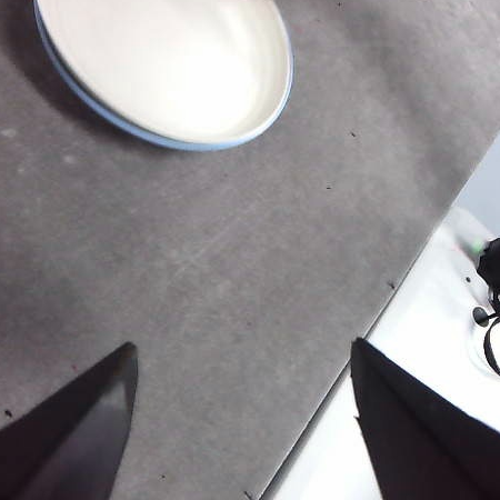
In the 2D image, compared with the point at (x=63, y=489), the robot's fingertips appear higher.
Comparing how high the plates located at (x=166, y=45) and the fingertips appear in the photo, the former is higher.
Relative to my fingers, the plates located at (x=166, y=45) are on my left.
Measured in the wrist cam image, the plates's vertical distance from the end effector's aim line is 7.1cm up.
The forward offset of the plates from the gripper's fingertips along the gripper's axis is 35.1cm.
